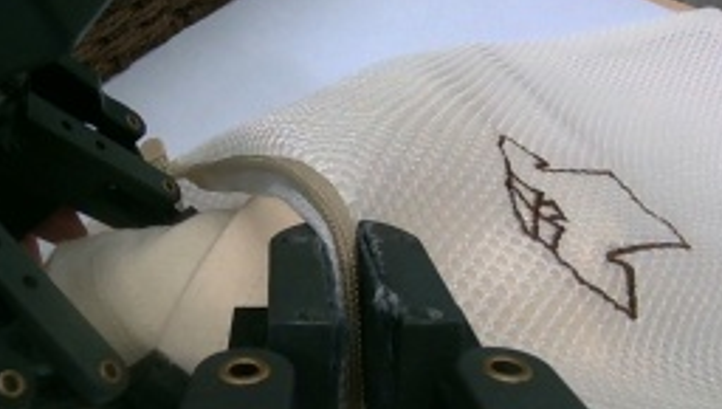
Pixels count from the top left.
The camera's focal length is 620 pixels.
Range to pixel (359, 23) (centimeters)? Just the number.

35.9

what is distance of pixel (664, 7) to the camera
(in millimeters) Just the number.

366

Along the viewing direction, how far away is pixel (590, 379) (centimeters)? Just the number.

19.5

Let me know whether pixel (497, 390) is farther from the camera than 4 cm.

yes

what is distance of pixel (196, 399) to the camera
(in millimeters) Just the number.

65

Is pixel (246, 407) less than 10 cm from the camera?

yes

